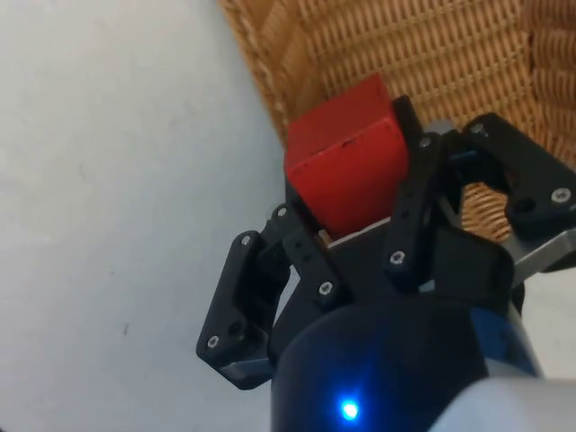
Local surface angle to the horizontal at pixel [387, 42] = 2 degrees
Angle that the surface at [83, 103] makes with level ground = 0 degrees
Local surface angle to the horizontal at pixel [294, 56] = 69 degrees
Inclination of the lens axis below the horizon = 53 degrees
